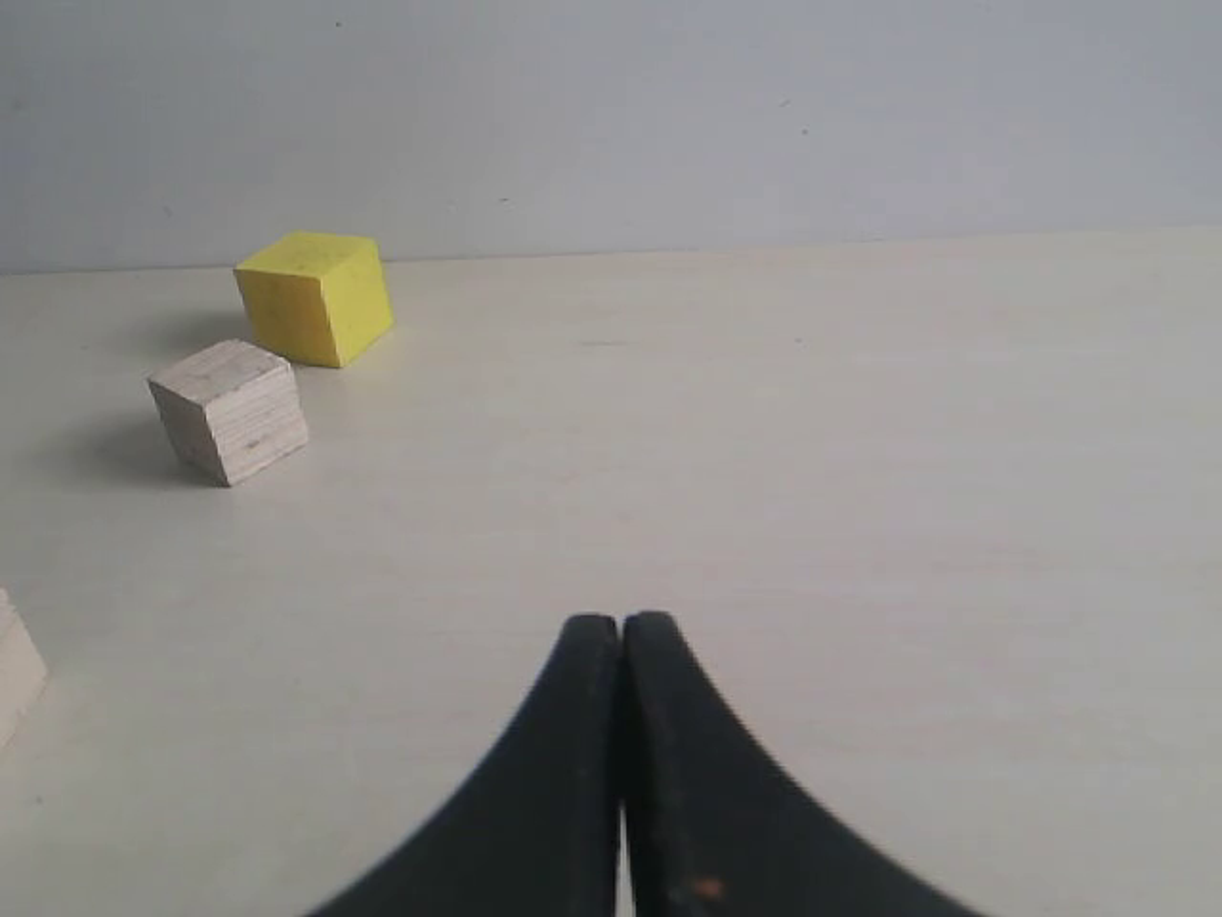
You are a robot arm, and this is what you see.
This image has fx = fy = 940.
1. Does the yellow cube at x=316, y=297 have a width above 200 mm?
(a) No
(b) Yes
a
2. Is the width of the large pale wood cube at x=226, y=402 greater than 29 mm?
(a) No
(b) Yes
b
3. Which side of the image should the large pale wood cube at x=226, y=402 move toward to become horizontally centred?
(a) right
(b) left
a
